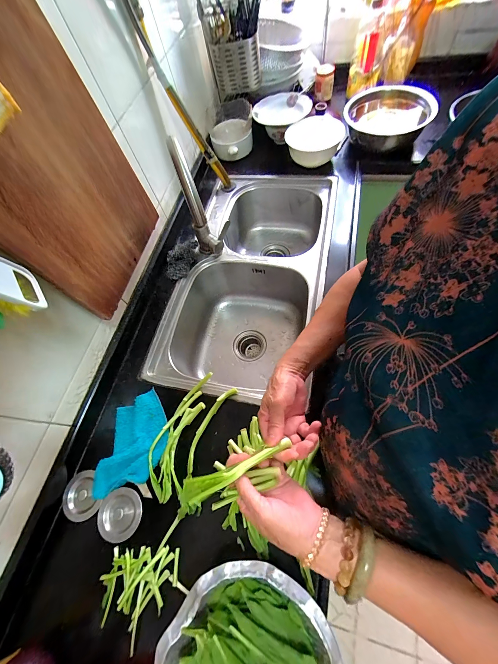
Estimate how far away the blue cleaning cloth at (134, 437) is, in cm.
56.3
